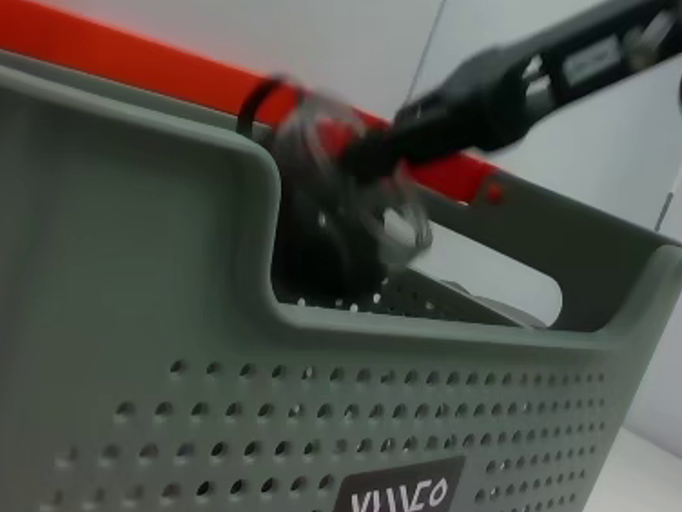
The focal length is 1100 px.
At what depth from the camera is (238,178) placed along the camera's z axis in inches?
9.05

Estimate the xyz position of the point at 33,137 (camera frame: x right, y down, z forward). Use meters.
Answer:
(-0.055, -0.021, 0.200)

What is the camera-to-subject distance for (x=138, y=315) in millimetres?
231

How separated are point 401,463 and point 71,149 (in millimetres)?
152

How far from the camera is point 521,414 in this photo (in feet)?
1.180

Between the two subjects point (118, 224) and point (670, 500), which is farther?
point (670, 500)

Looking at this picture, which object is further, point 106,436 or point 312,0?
point 312,0

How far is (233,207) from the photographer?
233 millimetres

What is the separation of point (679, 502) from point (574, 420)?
46.8 cm

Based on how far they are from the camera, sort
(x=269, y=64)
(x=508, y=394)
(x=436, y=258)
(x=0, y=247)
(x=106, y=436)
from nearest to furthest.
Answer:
(x=0, y=247) < (x=106, y=436) < (x=508, y=394) < (x=269, y=64) < (x=436, y=258)

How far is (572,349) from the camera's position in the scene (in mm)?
365

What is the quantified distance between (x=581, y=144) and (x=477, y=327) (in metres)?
0.535

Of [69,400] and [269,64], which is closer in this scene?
[69,400]

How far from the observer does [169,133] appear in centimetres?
21.1

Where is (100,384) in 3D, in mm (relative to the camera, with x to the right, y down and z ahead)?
(-49, 26, 232)

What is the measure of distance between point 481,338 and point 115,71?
0.268 m

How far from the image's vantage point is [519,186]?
20.36 inches

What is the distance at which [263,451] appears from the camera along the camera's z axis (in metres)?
0.274

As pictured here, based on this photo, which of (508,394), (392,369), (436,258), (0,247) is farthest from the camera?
(436,258)

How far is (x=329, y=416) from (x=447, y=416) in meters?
0.052

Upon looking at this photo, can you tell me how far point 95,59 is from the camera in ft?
1.635

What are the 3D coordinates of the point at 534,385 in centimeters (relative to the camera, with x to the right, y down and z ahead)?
(6.3, 4.3, 36.2)

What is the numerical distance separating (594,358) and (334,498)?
0.424ft
